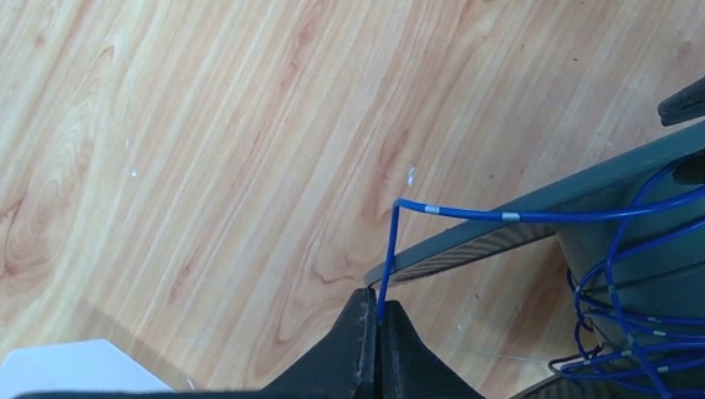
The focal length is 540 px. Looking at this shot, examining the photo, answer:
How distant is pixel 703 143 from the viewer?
81mm

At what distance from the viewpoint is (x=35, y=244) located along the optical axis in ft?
1.095

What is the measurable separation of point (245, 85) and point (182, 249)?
3.91 inches

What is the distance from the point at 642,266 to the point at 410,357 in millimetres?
72

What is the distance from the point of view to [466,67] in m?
0.280

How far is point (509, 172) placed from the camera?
0.266 meters

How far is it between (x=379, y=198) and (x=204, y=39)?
14.2 centimetres

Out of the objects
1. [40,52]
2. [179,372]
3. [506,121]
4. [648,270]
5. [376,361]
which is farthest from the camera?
[40,52]

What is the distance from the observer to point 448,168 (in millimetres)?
275

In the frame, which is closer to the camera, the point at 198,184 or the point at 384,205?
the point at 384,205

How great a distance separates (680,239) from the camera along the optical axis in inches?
4.87

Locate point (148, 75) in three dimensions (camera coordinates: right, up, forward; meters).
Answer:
(-0.120, 0.073, 0.330)

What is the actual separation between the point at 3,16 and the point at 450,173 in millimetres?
308

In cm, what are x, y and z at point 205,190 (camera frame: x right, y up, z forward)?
(-8.2, 0.4, 30.9)

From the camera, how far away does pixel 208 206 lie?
307 millimetres

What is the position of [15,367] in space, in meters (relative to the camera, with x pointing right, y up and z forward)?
(-0.162, -0.081, 0.259)

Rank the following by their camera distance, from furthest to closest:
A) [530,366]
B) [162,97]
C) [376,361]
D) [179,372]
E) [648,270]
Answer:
[162,97] → [179,372] → [530,366] → [648,270] → [376,361]

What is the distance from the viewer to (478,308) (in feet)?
0.853

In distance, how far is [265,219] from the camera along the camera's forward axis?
0.297 m

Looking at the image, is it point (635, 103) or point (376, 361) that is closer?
point (376, 361)

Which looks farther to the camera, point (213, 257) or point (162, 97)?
point (162, 97)

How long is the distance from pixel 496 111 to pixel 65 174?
0.257 m

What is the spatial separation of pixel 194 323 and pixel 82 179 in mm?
114
